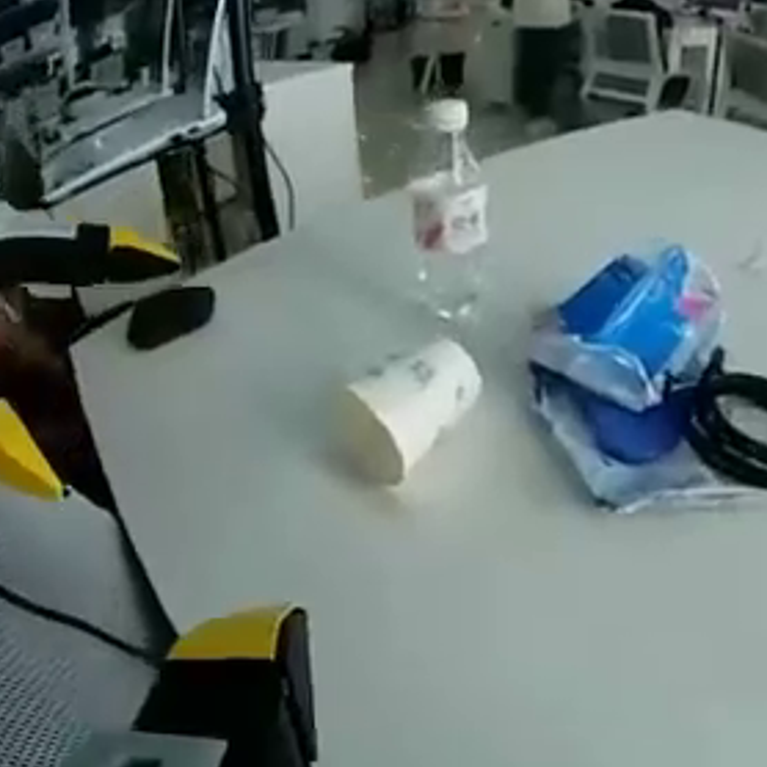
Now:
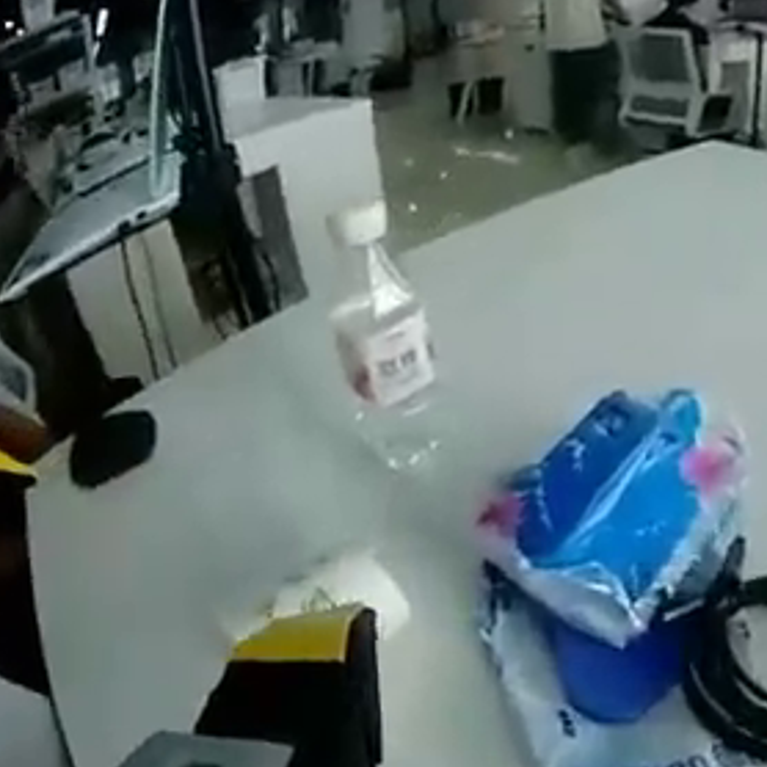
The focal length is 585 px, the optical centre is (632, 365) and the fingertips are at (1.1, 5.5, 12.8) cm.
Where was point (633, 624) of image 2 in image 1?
[648, 394]
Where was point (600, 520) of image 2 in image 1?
[622, 321]
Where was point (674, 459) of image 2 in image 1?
[669, 298]
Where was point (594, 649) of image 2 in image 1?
[619, 415]
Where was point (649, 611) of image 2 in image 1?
[661, 384]
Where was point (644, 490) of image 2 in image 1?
[649, 312]
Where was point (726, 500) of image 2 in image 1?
[711, 323]
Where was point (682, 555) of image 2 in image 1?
[683, 350]
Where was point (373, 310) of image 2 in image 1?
[452, 180]
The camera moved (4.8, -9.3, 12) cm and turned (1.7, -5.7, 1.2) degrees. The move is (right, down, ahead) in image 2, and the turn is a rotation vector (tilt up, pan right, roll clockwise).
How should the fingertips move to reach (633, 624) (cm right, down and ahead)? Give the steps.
Match in image 1: (648, 394)
Lens distortion: too large to triangulate
Depth ≈ 25.5 cm
Right of the camera ≈ 0.0 cm
Down from the camera ≈ 12.2 cm
Offset = (right, down, depth) − fingertips = (0.0, 12.2, 25.5) − (1.1, 5.5, 12.8) = (-1.1, 6.7, 12.7) cm
Between the fingers? no
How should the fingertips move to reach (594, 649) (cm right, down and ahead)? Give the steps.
Match in image 1: (619, 415)
Lens distortion: too large to triangulate
Depth ≈ 25.2 cm
Right of the camera ≈ -1.8 cm
Down from the camera ≈ 13.4 cm
Offset = (right, down, depth) − fingertips = (-1.8, 13.4, 25.2) − (1.1, 5.5, 12.8) = (-2.9, 7.9, 12.4) cm
Between the fingers? no
